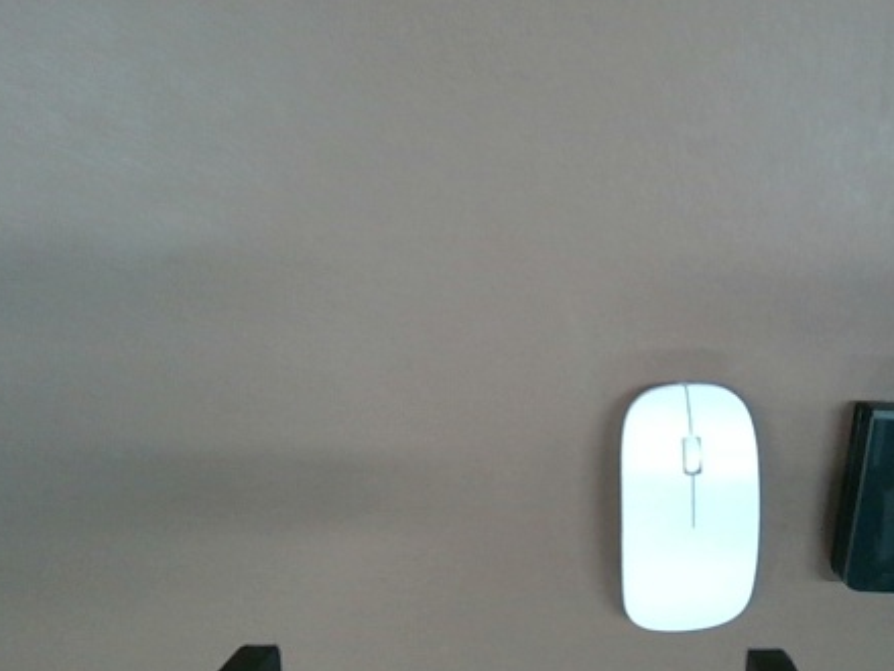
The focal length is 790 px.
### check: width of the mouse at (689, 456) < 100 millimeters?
Yes.

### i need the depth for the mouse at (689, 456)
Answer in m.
0.316 meters.

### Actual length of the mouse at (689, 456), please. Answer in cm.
10.8 centimeters.

